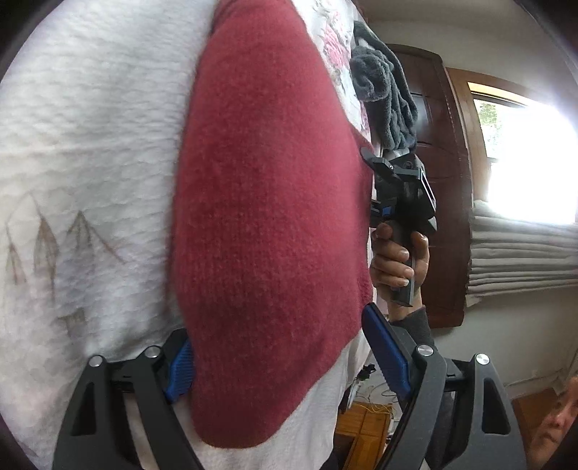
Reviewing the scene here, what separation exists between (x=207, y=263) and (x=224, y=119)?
0.059 m

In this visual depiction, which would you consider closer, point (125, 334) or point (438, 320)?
point (125, 334)

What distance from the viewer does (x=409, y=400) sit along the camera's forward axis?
0.177 ft

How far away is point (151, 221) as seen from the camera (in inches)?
2.72

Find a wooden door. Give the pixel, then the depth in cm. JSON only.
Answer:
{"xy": [444, 181], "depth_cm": 91.9}

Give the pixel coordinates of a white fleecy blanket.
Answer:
[90,145]

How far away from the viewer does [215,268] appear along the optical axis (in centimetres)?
8.0

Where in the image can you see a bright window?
(524, 156)

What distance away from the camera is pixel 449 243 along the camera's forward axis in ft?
3.070

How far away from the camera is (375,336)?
99 mm

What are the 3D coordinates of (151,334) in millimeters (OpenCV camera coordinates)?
(-54, 35, 71)

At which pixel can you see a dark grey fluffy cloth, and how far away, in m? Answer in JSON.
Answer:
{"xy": [383, 94], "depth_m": 0.434}

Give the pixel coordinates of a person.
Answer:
(553, 427)

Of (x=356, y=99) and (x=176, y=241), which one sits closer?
(x=176, y=241)

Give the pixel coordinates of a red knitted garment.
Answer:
[267,203]

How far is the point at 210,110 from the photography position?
77mm

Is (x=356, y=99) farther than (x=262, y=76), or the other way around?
(x=356, y=99)

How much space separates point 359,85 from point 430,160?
30.76 inches

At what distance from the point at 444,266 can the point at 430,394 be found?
3.889 ft

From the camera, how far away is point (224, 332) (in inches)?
3.21

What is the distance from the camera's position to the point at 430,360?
0.064 m

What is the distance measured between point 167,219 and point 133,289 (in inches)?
1.17

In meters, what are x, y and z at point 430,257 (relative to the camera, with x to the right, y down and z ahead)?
(0.724, 0.060, 0.974)
